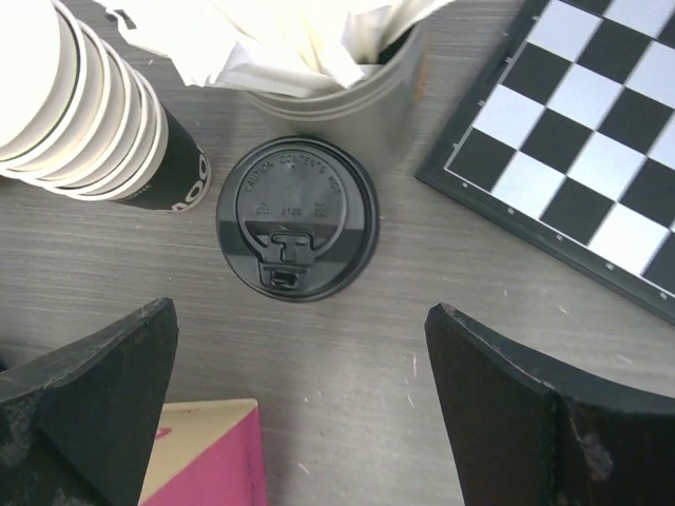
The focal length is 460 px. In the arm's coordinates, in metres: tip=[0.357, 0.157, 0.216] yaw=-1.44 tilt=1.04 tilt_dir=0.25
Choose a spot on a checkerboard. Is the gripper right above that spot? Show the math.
Checkerboard: at (599, 147)
Where the gripper would land: (359, 322)
Error right in the picture ≈ 0.166 m
Error up in the picture ≈ 0.114 m
Picture right, in the arm's axes = (cos(yaw), sin(yaw)) = (cos(-1.44), sin(-1.44)) = (0.130, -0.991)
Picture up, in the arm's axes = (-sin(yaw), cos(yaw)) = (0.991, 0.130)
Move = error right · picture right + error up · picture up = 0.166 · (0.130, -0.991) + 0.114 · (0.991, 0.130) = (0.135, -0.150) m
Goal = tip + move = (0.357, 0.157) + (0.135, -0.150) = (0.492, 0.007) m
Length of the move = √(0.135² + (-0.150)²) = 0.202 m
Lined up (within 0.02 m)? 0.202 ≥ 0.02, so no
